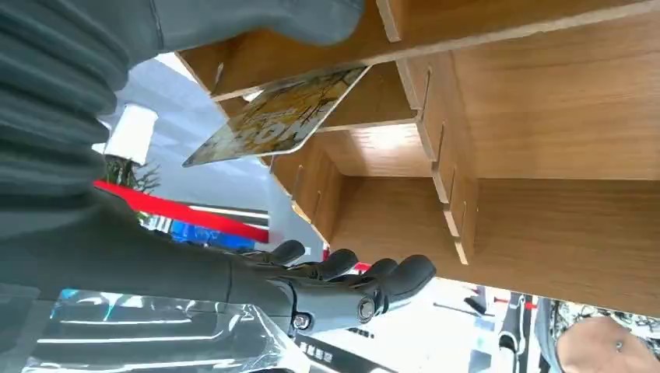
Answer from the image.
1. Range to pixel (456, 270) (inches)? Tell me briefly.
Approximately 8 in.
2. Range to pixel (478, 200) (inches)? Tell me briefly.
Approximately 9 in.
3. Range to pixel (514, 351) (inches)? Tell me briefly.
Approximately 65 in.
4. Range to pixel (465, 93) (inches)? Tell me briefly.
Approximately 7 in.
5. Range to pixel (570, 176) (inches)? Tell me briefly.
Approximately 8 in.
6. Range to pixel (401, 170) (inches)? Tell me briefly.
Approximately 10 in.
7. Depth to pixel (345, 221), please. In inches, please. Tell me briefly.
Maybe 11 in.
